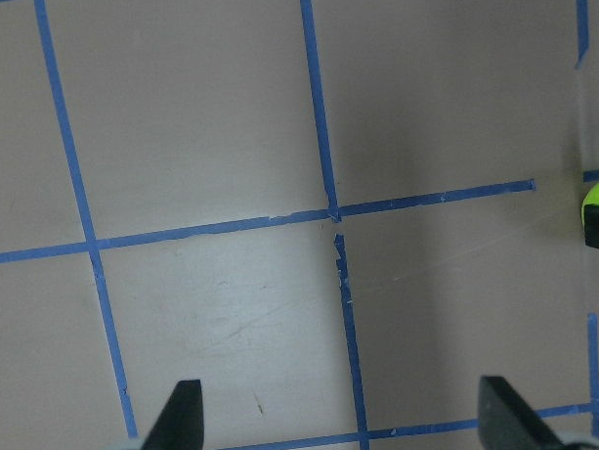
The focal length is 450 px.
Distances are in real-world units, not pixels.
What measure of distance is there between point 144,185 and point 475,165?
0.315 m

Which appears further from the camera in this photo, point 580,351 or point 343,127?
point 580,351

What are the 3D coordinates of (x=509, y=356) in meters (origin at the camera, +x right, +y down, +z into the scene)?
(0.212, 0.133, 0.455)

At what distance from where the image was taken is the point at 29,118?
0.428m

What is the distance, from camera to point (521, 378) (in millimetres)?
458

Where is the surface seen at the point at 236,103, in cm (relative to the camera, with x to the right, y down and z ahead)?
(-5.8, -11.3, 42.1)

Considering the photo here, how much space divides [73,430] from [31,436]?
4.7 centimetres

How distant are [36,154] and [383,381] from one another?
408 mm

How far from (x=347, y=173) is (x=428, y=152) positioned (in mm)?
78

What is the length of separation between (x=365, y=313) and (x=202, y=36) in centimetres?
30.4

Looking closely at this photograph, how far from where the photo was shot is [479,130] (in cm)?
41.9

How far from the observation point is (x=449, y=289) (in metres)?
0.445

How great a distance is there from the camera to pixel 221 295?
45.3cm

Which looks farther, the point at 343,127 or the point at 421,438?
the point at 421,438

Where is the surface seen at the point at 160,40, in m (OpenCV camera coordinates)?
(-0.126, -0.168, 0.414)

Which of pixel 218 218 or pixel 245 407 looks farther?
pixel 245 407

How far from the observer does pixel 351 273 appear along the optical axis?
0.445 metres

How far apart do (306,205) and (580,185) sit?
26.0 cm

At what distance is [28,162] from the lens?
0.435m

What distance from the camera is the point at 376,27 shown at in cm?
40.7

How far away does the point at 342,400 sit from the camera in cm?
46.8
